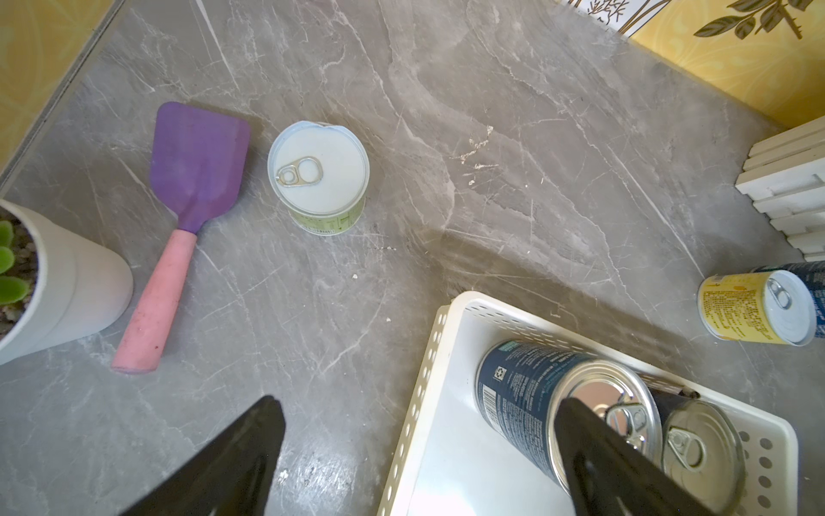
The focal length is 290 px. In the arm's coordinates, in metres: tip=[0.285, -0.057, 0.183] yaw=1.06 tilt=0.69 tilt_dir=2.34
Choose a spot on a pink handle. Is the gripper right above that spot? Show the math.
Pink handle: at (139, 353)
Going straight down, the gripper lands at: (371, 346)
Offset right in the picture: about -0.166 m
Offset up in the picture: about 0.004 m
Picture right, in the arm's axes = (cos(yaw), sin(yaw)) = (cos(1.06), sin(1.06)) = (0.489, 0.872)
Picture up, in the arm's axes = (-sin(yaw), cos(yaw)) = (-0.872, 0.489)
Move = offset right * picture right + offset up * picture up = -0.166 * (0.489, 0.872) + 0.004 * (-0.872, 0.489) = (-0.085, -0.143) m
Target = tip + move = (0.285, -0.057) + (-0.085, -0.143) = (0.200, -0.200) m
Length of the move = sqrt((-0.085)^2 + (-0.143)^2) = 0.166 m
Lined up (within 0.02 m)? 0.166 >= 0.02, so no
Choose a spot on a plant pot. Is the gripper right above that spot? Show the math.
Plant pot: at (81, 296)
Going straight down, the gripper lands at: (371, 346)
Offset right in the picture: about -0.187 m
Offset up in the picture: about 0.041 m
Picture right, in the arm's axes = (cos(yaw), sin(yaw)) = (cos(1.06), sin(1.06)) = (0.489, 0.872)
Picture up, in the arm's axes = (-sin(yaw), cos(yaw)) = (-0.872, 0.489)
Move = offset right * picture right + offset up * picture up = -0.187 * (0.489, 0.872) + 0.041 * (-0.872, 0.489) = (-0.127, -0.143) m
Target = tip + move = (0.285, -0.057) + (-0.127, -0.143) = (0.158, -0.200) m
Length of the move = sqrt((-0.127)^2 + (-0.143)^2) = 0.191 m
Lined up (within 0.02 m)? 0.191 >= 0.02, so no
